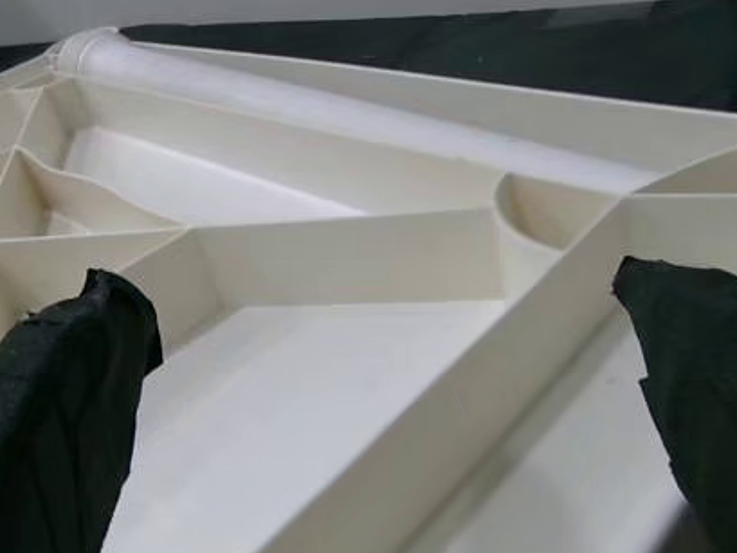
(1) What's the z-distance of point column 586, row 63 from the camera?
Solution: About 39.3 centimetres.
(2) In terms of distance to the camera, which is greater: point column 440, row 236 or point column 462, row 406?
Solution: Point column 440, row 236.
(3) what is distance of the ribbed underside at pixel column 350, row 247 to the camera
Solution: About 23.2 centimetres.
